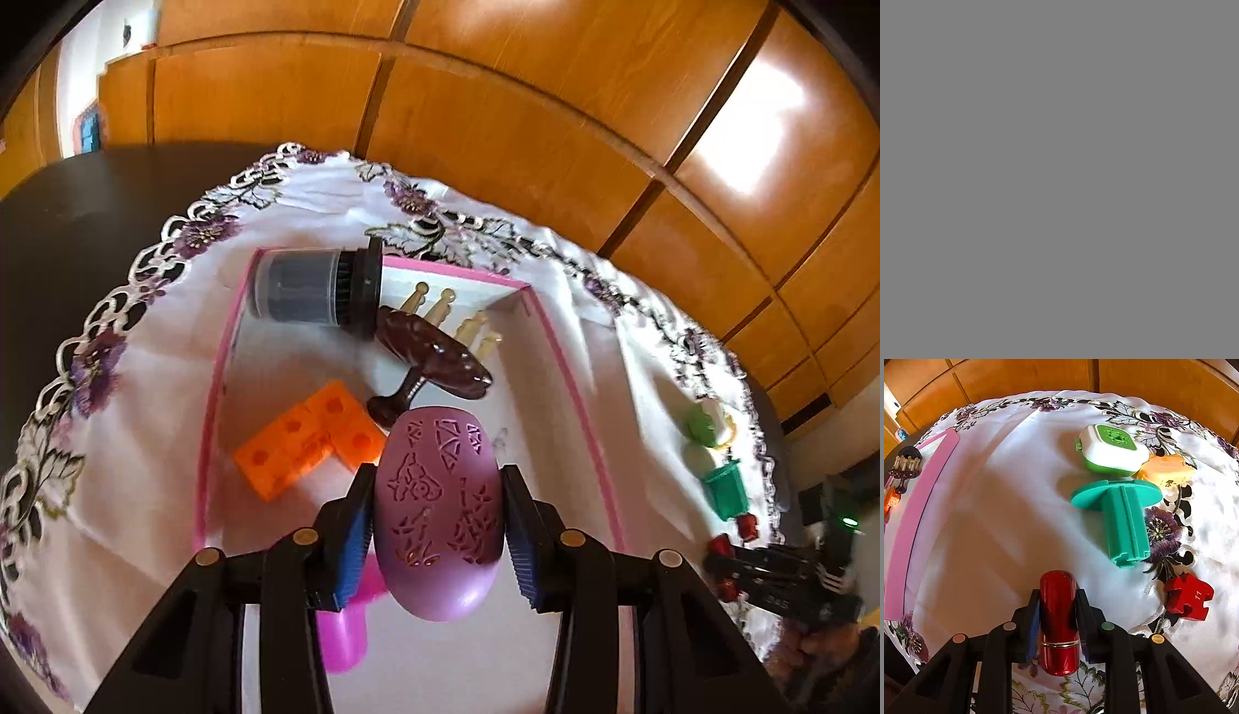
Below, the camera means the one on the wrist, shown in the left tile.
**Question:** Between the spot at pixel x=595, y=424 and the spot at pixel x=588, y=543, which is nearer the lens?
**Answer:** the spot at pixel x=588, y=543

**Question:** Distance, the pink-rimmed tray seen at x=583, y=428 to the orange block seen at x=309, y=444?
**Answer:** 144mm

**Question:** Give me the direct distance from the dark brown stand seen at x=434, y=357 to the spot at pixel x=622, y=161.
**Answer:** 411mm

**Question:** Can you tell how far the pink-rimmed tray seen at x=583, y=428 is from the camera?
**Answer:** 179mm

**Question:** How far does the camera sit from the dark brown stand seen at x=434, y=357?
**Answer:** 142mm

